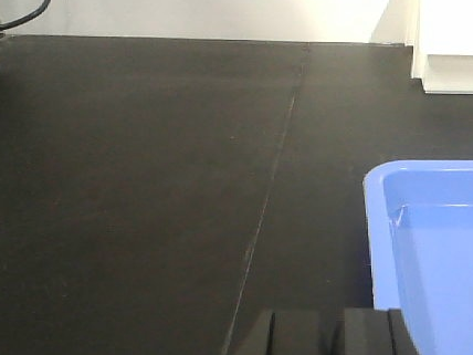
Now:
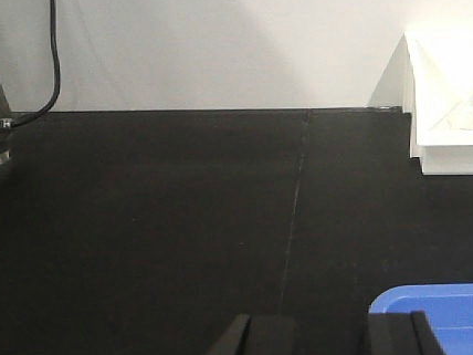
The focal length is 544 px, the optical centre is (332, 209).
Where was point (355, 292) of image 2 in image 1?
[350, 177]
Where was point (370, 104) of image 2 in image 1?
[371, 40]
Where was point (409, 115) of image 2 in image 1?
[411, 47]
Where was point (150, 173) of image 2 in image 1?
[140, 82]
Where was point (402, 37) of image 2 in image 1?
out of view
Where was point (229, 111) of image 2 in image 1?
[226, 40]
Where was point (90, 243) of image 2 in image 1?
[72, 132]
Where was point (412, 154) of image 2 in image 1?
[414, 75]
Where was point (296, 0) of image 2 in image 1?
out of view
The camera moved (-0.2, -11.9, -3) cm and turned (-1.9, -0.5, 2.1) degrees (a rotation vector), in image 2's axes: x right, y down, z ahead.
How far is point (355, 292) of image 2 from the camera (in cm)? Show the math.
Same point in image 1: (350, 177)
Lens distortion: small
With the camera's turn undone = (350, 177) rotated by (1.9, 0.5, -2.1) degrees = (353, 158)
Disparity in y = 158 − 292 = -134 px
Pixels from centre = 158 − 209 = -51 px
Depth = (focal length × move down − pixels from centre × move ahead) / disparity = (544 × (-11.9) − (-51) × (-3)) / (-134) = (-6473.6 − 153) / (-134) = -6626.6 / (-134) = 49.5 cm
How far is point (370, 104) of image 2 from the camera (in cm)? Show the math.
Same point in image 1: (371, 40)
Lens distortion: small
With the camera's turn undone = (371, 40) rotated by (1.9, 0.5, -2.1) degrees = (370, 18)
Disparity in y = 18 − 104 = -86 px
Pixels from centre = 18 − 209 = -191 px
Depth = (focal length × move down − pixels from centre × move ahead) / disparity = (544 × (-11.9) − (-191) × (-3)) / (-86) = (-6473.6 − 573) / (-86) = -7046.6 / (-86) = 81.9 cm
